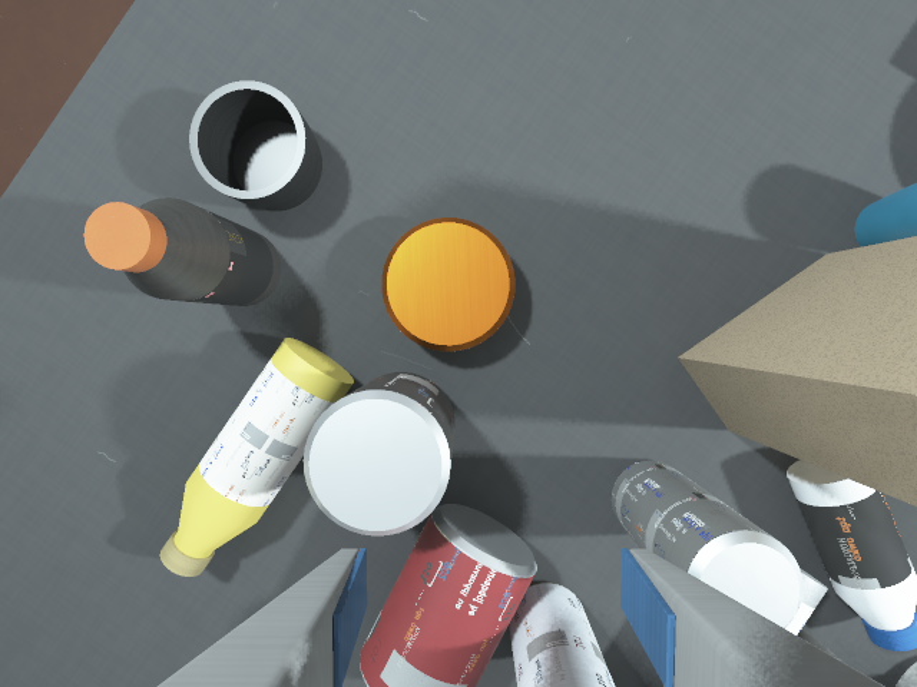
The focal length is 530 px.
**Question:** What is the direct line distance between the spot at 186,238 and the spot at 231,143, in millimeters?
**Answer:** 128

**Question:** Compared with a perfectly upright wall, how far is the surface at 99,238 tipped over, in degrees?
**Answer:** 90

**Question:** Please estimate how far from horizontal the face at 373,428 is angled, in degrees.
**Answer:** 0

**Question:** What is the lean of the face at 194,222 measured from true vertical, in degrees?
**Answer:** 27

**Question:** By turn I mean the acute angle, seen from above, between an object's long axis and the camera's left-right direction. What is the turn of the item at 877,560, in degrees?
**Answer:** 67

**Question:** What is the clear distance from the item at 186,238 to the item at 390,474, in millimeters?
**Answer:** 92

